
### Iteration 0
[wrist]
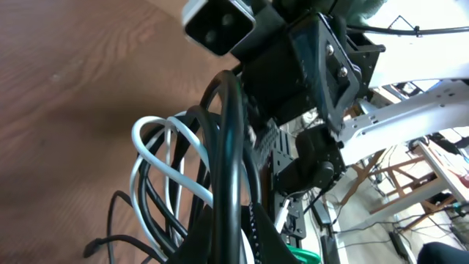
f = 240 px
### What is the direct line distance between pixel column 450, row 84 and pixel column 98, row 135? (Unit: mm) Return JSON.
{"value_mm": 532}

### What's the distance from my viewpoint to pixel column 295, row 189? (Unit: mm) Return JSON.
{"value_mm": 434}

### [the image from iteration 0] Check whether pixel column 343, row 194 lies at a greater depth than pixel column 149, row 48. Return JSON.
{"value": true}


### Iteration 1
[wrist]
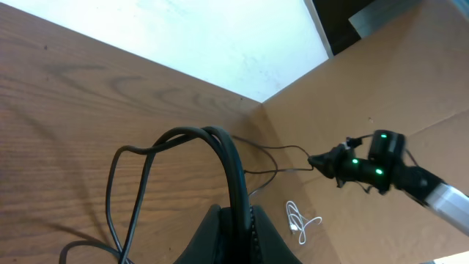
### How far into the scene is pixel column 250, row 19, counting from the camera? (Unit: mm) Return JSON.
{"value_mm": 584}

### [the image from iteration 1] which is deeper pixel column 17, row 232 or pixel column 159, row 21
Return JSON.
{"value": "pixel column 159, row 21"}

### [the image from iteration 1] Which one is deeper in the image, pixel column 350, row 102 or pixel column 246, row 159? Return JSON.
{"value": "pixel column 350, row 102"}

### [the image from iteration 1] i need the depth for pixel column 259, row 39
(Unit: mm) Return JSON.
{"value_mm": 672}

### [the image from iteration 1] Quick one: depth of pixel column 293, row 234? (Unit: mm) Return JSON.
{"value_mm": 716}

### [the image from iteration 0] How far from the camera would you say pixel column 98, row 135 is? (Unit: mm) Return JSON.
{"value_mm": 374}

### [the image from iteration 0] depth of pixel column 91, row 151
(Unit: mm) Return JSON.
{"value_mm": 351}

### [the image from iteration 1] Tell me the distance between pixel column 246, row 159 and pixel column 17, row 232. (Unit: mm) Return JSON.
{"value_mm": 543}

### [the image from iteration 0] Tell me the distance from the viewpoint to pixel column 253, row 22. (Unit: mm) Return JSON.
{"value_mm": 175}

